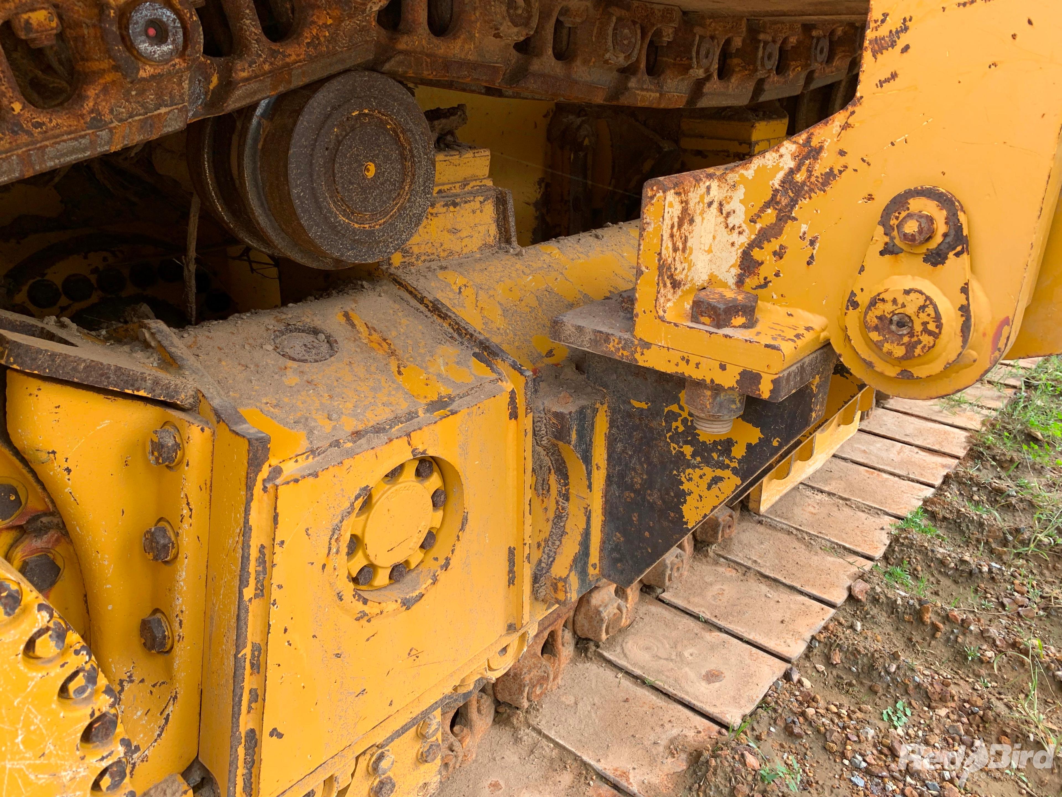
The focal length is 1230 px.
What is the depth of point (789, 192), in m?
1.152
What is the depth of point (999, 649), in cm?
176.9
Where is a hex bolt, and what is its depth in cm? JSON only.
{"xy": [724, 308], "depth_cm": 114.9}
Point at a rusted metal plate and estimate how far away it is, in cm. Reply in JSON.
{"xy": [694, 662], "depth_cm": 173.2}
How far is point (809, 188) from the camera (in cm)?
114.0
